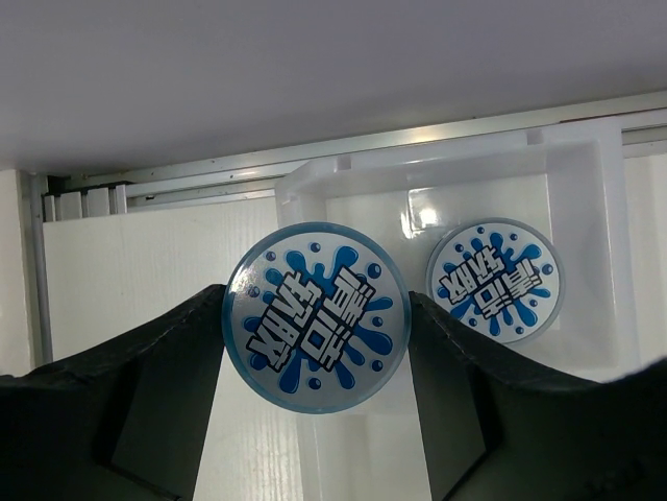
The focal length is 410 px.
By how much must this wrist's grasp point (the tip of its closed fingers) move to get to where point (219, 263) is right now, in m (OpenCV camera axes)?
(-0.080, -0.010, 0.160)

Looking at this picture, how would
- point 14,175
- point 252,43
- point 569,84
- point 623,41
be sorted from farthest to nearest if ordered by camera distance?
point 14,175
point 569,84
point 623,41
point 252,43

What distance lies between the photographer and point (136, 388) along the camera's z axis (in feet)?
0.262

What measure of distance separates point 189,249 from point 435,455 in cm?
25.8

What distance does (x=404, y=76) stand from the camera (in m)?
0.222

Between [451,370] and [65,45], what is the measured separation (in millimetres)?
193

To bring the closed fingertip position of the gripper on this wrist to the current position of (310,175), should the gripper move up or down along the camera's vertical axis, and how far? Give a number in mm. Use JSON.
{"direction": "up", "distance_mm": 58}

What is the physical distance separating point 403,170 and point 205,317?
131 mm

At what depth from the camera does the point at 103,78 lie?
19.7 centimetres

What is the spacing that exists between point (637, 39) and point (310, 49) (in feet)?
0.533

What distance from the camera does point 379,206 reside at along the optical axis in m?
0.280

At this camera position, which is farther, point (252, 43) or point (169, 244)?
point (169, 244)

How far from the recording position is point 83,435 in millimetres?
64

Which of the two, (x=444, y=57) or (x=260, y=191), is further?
(x=260, y=191)

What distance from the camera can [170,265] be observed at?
0.320 meters

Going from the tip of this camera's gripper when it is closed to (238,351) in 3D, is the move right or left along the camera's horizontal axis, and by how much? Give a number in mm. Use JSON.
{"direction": "left", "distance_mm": 24}

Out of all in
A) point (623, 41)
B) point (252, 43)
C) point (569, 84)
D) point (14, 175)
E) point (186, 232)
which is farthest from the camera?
point (14, 175)

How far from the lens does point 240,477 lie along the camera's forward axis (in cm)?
30.7

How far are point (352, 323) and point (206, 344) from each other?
4.5cm

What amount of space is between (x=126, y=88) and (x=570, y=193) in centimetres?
23.4

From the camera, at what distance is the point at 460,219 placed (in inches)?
10.53

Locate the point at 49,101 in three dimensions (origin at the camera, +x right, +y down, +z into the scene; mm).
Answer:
(-152, -82, 217)

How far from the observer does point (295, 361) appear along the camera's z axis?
0.129 m

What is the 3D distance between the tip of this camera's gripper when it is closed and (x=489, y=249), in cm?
9.5

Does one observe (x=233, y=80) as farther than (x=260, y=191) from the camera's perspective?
No

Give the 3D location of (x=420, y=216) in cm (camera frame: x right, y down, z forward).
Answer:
(5.8, -2.5, 27.3)

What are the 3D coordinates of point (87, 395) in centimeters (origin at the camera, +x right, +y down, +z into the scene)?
(-3.9, 2.2, 6.4)
